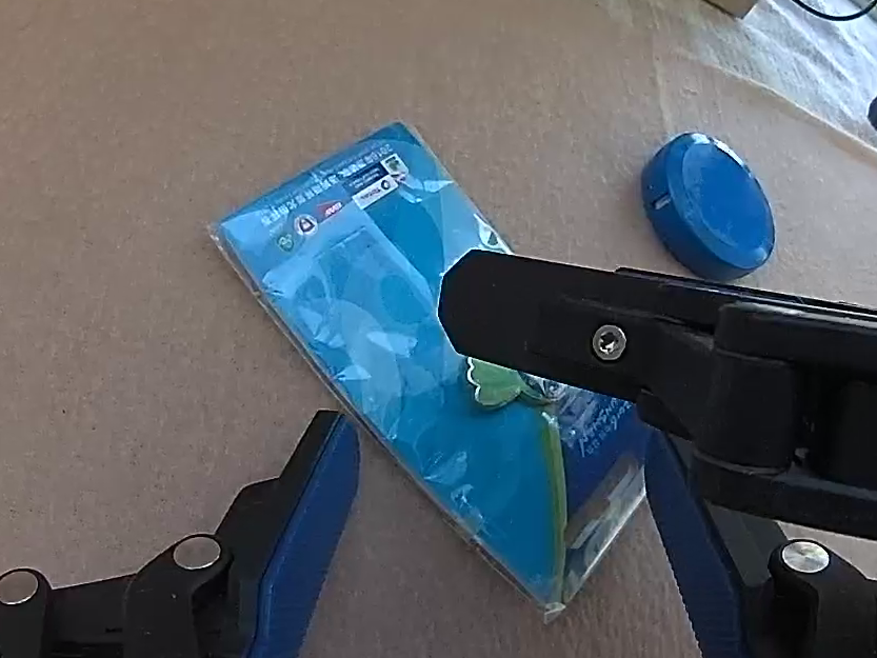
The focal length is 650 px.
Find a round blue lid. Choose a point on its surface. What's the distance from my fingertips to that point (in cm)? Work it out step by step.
Where the fingertips would meet: at (501, 425), depth ≈ 13.1 cm
Round blue lid: at (705, 205), depth ≈ 19.3 cm
Forward = object depth − fingertip depth = 19.3 − 13.1 = 6.2 cm
Right of the fingertips ≈ 6.3 cm
Down from the fingertips ≈ -5.0 cm
Straight-line distance = √(forward² + right² + down²) = √(6.2² + 6.3² + (-5.0)²) = 10.2 cm
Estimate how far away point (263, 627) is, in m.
0.066
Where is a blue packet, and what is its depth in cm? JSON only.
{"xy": [536, 466], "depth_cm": 13.5}
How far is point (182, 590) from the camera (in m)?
0.067
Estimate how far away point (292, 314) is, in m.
0.125
